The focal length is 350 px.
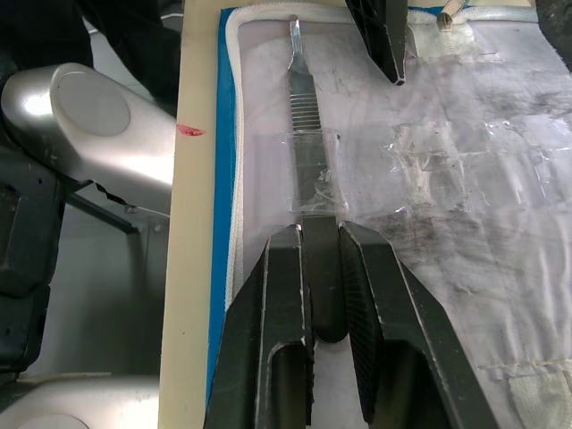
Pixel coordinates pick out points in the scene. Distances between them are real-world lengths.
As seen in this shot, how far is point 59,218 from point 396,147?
0.762 ft

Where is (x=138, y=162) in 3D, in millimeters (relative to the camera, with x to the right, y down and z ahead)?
(-125, -40, 297)

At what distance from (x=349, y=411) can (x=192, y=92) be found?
4.37 inches

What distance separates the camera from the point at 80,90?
10.38 inches

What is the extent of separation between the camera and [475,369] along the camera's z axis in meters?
0.08

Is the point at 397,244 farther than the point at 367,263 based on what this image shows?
Yes

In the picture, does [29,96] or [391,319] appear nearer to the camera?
[391,319]

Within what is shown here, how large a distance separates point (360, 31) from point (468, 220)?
3.17 inches

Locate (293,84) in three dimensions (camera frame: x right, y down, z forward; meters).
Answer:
(0.002, -0.043, 0.121)

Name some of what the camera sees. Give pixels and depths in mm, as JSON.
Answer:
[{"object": "ribbed handle", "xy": [307, 143], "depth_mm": 111}]

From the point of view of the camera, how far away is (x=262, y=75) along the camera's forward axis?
0.12 metres

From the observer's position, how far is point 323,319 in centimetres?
8.9

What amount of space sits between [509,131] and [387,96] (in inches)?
1.59

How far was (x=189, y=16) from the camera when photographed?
14.6 cm

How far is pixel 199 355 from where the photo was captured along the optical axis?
0.289ft

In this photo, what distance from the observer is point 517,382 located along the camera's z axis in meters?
0.08

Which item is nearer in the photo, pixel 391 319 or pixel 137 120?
pixel 391 319

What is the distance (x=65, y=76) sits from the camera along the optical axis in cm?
25.6
